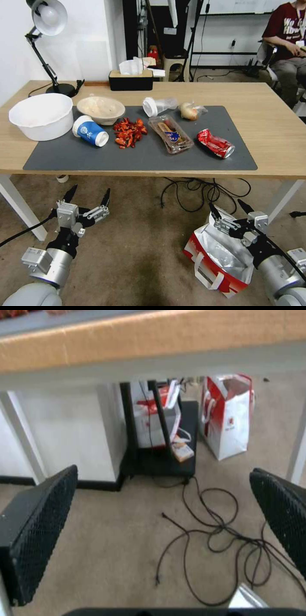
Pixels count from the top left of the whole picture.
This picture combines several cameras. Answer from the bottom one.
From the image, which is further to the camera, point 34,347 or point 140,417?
point 140,417

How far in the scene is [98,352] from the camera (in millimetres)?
163

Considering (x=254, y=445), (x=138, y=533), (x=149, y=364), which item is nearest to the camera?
(x=149, y=364)

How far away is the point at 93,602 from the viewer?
2.584 ft

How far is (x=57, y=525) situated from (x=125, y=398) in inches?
38.94

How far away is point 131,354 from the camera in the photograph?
0.158m

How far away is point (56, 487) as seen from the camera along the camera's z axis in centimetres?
9.4

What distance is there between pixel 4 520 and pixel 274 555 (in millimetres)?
946

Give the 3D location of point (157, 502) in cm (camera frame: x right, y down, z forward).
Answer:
(2.8, 15.0, 107.8)

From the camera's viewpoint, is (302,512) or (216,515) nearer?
(302,512)

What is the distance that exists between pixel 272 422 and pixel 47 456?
144.2 centimetres

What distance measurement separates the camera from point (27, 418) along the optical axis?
1.068 metres

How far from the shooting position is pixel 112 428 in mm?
1095

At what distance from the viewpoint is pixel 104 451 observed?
106.8 cm

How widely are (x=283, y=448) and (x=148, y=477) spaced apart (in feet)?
2.655

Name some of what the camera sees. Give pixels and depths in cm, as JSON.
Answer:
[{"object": "smaller paper bag", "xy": [229, 414], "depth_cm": 111.7}]

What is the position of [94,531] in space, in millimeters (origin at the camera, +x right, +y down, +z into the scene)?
(-277, 244, 1003)

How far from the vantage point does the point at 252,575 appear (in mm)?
785
